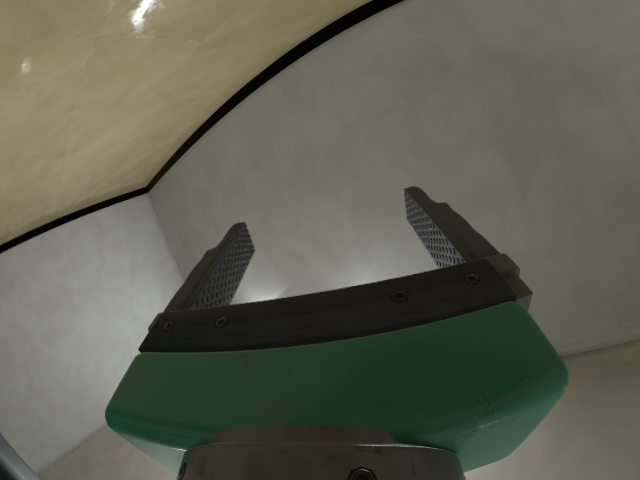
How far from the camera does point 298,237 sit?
224.9 centimetres

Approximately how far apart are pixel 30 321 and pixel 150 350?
13.277ft

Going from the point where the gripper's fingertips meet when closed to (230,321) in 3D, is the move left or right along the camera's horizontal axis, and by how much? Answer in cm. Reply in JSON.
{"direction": "left", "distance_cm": 3.0}

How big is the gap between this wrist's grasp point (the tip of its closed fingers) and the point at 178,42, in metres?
1.536

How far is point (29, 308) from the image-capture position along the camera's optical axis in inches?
74.13

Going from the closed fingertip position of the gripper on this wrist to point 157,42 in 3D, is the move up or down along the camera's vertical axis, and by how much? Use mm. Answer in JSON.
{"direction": "up", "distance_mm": 985}

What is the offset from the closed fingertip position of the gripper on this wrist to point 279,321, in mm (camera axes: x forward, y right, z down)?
(-116, -15, 35)

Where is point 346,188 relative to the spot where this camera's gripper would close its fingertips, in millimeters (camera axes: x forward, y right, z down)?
(1668, 179, -342)

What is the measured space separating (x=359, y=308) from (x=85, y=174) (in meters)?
2.986

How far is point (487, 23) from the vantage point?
964mm

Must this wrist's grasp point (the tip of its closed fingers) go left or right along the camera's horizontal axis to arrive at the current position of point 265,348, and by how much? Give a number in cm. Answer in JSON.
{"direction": "left", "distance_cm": 1.8}

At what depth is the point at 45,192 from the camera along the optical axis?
160.3cm

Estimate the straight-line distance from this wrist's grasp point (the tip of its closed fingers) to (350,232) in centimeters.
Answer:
179.6

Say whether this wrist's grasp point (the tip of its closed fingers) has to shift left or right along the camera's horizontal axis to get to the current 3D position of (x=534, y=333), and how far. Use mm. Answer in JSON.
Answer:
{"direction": "right", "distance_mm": 41}

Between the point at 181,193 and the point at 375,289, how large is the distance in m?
3.445

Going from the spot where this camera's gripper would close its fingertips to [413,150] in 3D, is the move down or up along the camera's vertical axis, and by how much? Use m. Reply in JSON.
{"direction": "up", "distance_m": 0.526}

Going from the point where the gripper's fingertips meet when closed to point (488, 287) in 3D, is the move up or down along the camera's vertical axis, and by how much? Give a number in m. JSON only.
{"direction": "down", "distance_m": 0.026}

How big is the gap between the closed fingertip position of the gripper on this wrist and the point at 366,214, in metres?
1.698

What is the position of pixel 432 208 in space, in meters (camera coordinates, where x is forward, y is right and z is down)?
(0.133, 0.059, -0.016)

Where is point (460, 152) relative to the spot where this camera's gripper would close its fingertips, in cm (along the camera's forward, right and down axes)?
(118.3, 80.4, -49.0)
